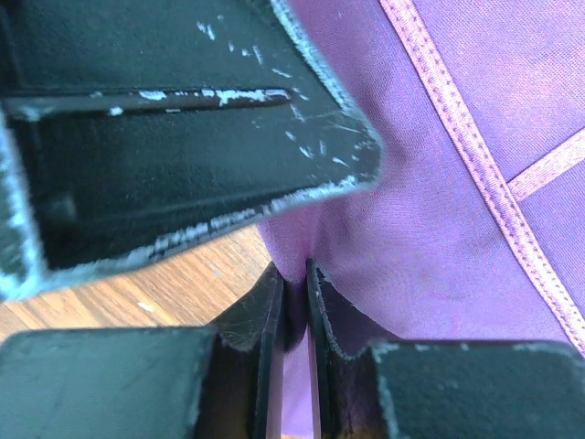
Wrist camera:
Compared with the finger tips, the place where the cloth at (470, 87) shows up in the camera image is higher.
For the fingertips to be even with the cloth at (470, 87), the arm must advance 0.8 inches.
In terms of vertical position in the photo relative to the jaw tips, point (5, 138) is further up.
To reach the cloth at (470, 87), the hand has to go right.
